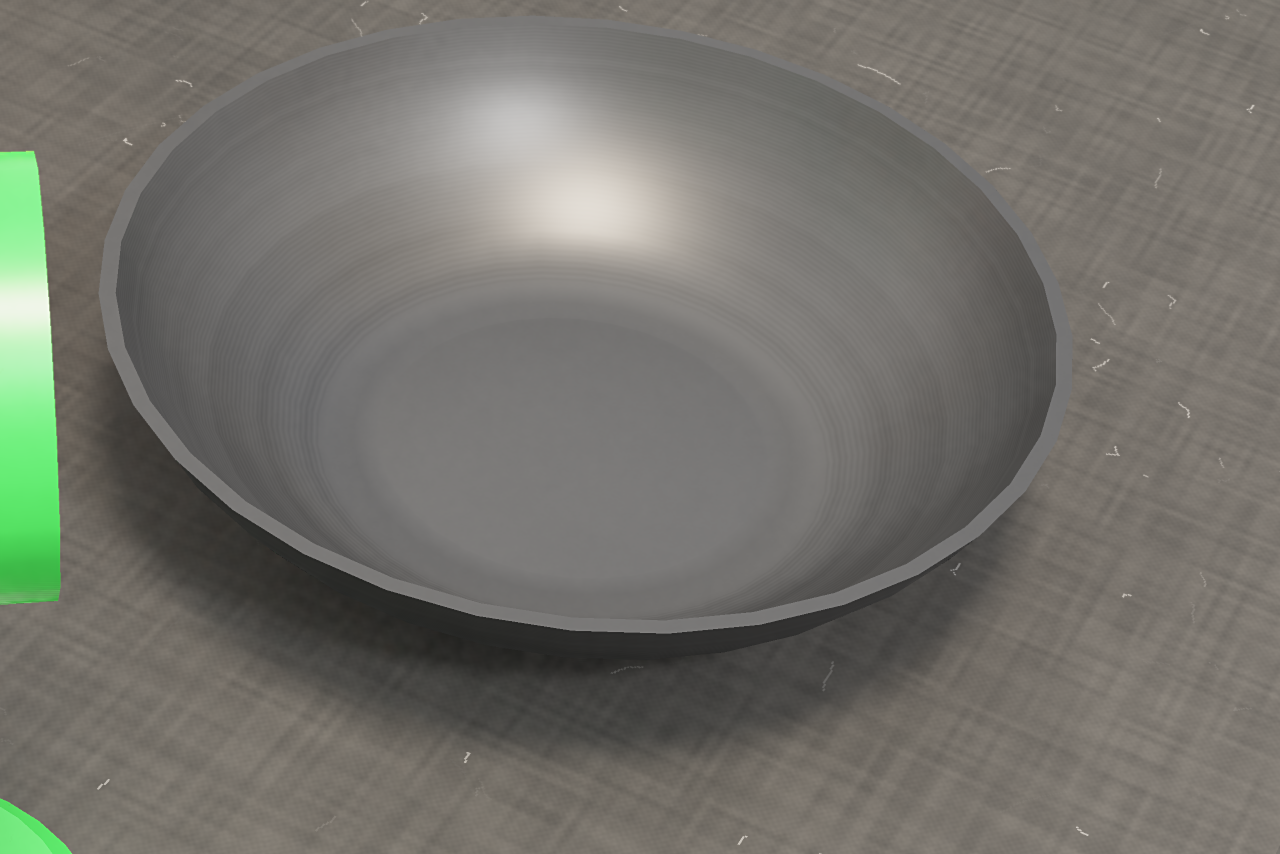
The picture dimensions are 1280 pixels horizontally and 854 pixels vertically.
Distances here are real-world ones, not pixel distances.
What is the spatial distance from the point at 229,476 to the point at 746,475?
10.2 centimetres

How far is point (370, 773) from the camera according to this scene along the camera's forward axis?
0.516 metres

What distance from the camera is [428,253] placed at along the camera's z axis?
2.002ft

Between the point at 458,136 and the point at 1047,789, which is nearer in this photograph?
the point at 1047,789

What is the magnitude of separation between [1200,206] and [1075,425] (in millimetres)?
86

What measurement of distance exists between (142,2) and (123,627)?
19.9cm

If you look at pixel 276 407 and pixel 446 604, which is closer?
pixel 446 604

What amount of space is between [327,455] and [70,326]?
0.065 metres

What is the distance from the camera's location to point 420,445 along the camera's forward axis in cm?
57.4

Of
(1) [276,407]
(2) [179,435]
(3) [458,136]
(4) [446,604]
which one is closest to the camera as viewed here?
(4) [446,604]

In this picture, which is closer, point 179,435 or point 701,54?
point 179,435

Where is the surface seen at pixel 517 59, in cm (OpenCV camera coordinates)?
(-2.5, -7.5, 61.9)

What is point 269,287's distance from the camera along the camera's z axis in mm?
587

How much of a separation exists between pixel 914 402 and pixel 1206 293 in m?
0.094

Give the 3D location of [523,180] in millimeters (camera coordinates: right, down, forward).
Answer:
(-24, -50, 620)

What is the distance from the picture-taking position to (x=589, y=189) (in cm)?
62.2

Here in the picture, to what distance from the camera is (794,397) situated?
1.954ft

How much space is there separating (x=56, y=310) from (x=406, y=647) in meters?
0.114

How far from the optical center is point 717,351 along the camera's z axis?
60.4 centimetres

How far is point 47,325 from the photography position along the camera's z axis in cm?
34.6

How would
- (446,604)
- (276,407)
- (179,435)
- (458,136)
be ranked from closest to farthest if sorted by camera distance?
(446,604)
(179,435)
(276,407)
(458,136)

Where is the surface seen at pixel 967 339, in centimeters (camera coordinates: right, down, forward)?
(6.3, -1.7, 58.2)

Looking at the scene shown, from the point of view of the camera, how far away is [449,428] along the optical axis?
0.579 meters
